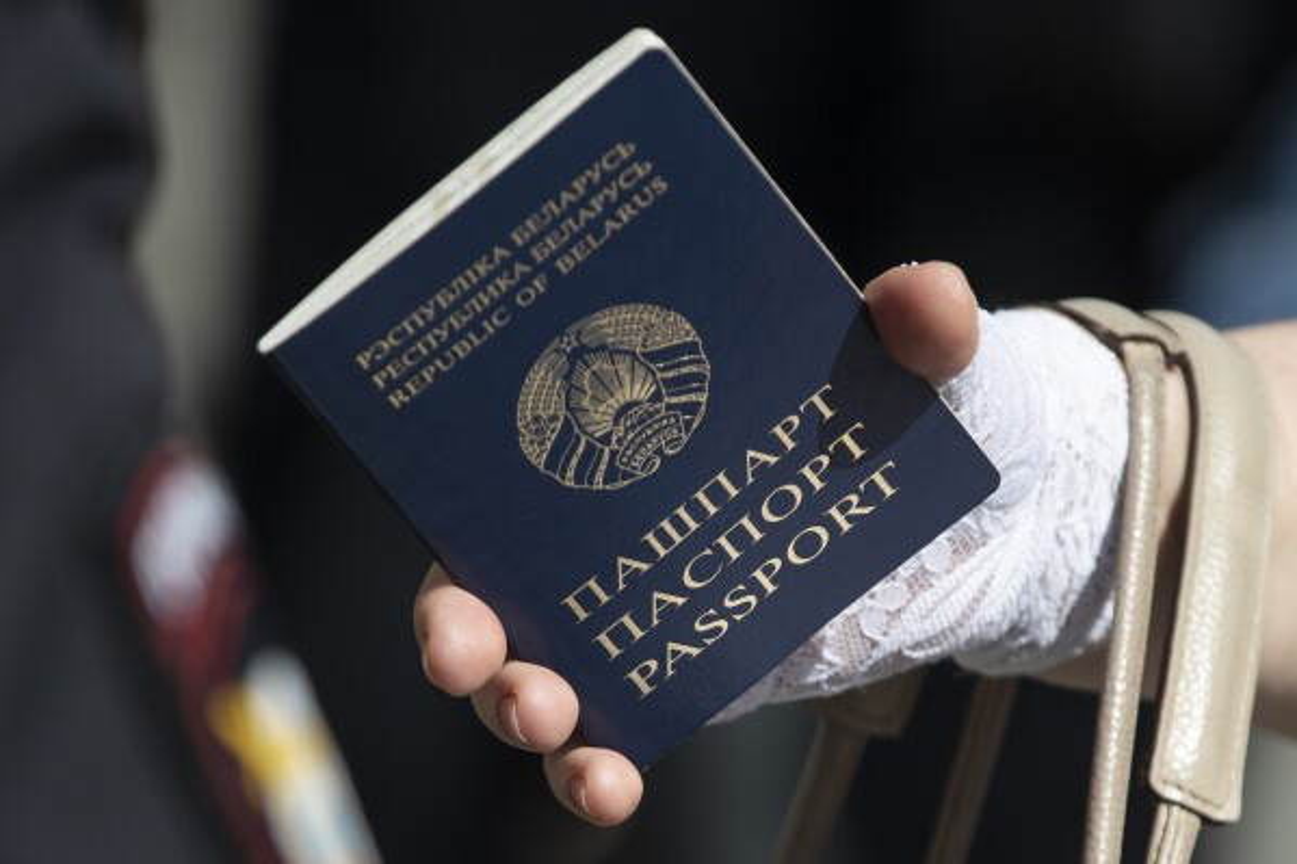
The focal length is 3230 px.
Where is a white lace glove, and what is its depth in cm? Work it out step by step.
Pixel: (1005, 540)
Endpoints: (728, 717), (1114, 358)
Span in the image = √((1114 − 728)² + (717 − 358)²) = 527 px
True span ≈ 10.8 cm
Depth = focal length × true span / span in the image = 3230 × 10.8 / 527 = 66.2 cm
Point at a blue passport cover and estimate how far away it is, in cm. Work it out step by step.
Pixel: (637, 412)
Endpoints: (455, 211), (826, 620)
Span in the image = √((826 − 455)² + (620 − 211)²) = 552 px
True span ≈ 10.0 cm
Depth = focal length × true span / span in the image = 3230 × 10.0 / 552 = 58.5 cm
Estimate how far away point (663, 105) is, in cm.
56.8
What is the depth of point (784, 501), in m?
0.600
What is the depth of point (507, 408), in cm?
57.9
